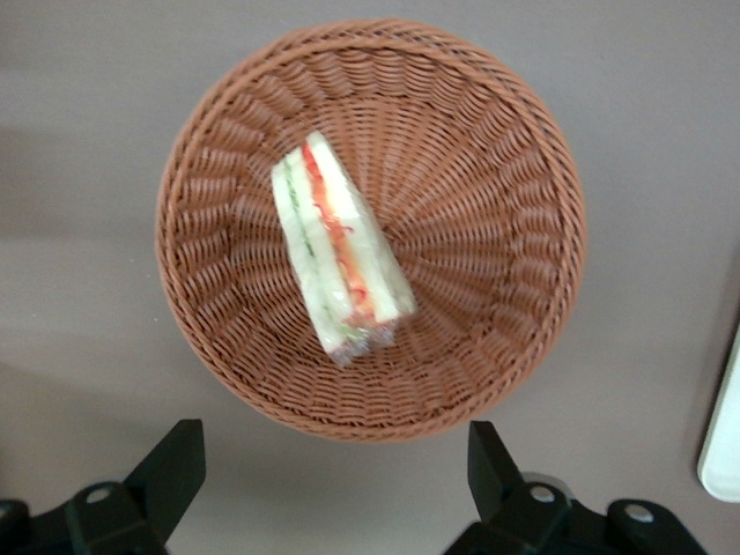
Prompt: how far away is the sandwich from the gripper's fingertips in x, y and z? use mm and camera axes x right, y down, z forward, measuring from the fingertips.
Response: -7, -67, 94

